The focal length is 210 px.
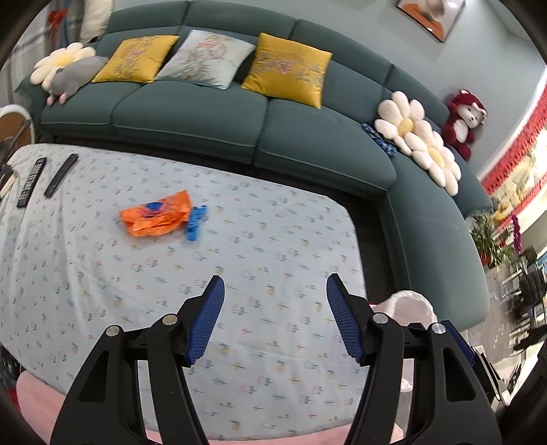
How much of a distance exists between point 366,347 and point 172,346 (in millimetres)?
74

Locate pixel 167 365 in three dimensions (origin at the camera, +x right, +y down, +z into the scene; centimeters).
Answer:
(-3.7, 4.9, 5.3)

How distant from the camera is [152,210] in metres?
0.372

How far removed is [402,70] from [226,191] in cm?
155.9

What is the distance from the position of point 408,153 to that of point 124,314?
1.496 meters

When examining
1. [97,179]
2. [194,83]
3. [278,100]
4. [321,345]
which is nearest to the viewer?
[321,345]

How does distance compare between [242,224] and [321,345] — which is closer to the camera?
[321,345]

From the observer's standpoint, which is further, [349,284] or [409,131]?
[409,131]

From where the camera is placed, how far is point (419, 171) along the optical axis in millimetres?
1010

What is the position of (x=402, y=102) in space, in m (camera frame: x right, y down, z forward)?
(0.871, -0.809, 1.058)

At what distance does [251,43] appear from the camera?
0.888 m

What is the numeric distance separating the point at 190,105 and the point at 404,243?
106.9 centimetres

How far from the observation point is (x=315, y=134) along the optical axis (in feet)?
2.803

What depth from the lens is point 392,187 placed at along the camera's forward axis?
92.7 cm

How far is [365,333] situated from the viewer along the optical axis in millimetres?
72

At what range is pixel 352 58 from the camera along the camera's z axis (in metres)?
0.986

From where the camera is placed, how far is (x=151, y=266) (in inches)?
12.55

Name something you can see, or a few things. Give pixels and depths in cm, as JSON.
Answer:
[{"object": "worktop", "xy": [274, 240], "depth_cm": 43.0}, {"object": "sofa", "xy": [212, 113], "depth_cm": 75.3}]
